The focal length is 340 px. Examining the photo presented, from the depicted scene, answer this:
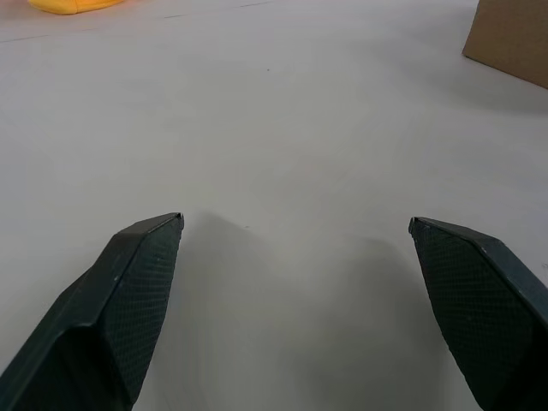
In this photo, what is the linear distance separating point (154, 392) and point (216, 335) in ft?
0.058

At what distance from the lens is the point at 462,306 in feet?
0.238

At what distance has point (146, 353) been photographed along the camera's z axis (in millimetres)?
74

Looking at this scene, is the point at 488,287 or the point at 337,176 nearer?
the point at 488,287

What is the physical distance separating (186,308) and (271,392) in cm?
2.9

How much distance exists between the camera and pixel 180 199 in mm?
113

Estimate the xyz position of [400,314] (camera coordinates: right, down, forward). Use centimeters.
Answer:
(3.2, 2.7, 8.5)

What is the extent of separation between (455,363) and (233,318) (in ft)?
0.174

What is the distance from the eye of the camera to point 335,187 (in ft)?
0.386

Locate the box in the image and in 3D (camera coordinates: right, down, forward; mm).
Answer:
(514, 38), at (127, -89, 176)

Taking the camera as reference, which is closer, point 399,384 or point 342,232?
point 399,384

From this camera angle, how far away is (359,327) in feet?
0.273

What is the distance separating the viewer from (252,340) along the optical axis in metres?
0.081

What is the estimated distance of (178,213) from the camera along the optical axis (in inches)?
3.97

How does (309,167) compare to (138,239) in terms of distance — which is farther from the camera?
(309,167)

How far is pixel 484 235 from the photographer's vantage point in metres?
0.076

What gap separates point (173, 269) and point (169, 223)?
0.013 metres

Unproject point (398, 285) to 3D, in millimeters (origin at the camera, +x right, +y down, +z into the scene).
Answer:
(34, 21, 91)
